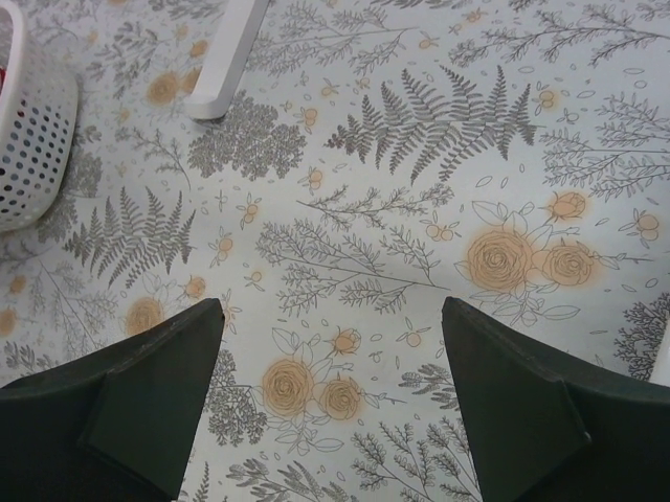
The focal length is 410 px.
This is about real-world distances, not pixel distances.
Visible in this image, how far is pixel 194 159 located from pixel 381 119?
17.8cm

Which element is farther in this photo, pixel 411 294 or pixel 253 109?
pixel 253 109

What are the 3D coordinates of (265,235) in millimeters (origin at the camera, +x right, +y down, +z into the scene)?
(-57, -16, 336)

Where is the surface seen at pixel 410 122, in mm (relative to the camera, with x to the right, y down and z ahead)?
(59, -103, 319)

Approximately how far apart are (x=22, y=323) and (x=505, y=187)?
45.7cm

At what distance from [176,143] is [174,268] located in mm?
126

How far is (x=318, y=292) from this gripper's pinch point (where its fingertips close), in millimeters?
159

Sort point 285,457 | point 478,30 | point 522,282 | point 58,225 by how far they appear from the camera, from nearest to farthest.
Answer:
point 522,282
point 285,457
point 478,30
point 58,225

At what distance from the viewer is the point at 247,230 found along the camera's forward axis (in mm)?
343

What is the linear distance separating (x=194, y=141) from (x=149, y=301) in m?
0.154

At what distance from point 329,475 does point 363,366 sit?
0.075 meters

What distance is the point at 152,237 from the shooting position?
1.228 feet

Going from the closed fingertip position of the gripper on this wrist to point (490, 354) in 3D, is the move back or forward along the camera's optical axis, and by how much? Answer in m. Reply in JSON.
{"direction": "back", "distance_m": 0.045}

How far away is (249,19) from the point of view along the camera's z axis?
0.383 meters

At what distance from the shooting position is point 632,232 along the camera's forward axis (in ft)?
0.821

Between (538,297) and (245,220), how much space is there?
0.229 m

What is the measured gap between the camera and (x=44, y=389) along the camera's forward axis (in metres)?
0.068

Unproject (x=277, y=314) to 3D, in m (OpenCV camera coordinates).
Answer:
(-0.044, 0.045, 0.314)

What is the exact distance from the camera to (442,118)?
1.022ft

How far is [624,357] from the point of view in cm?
23.5

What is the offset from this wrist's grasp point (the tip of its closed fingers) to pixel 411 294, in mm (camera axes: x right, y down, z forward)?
(54, 8, 135)

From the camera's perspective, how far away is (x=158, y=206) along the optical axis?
382mm

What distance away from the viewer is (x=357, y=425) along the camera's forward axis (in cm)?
27.4

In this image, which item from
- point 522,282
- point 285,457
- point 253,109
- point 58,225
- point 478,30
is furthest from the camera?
point 58,225

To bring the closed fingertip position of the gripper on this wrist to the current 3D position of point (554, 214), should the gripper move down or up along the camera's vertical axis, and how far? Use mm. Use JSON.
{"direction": "up", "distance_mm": 46}

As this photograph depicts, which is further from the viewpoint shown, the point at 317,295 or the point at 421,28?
the point at 421,28

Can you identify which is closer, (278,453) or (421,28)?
(278,453)
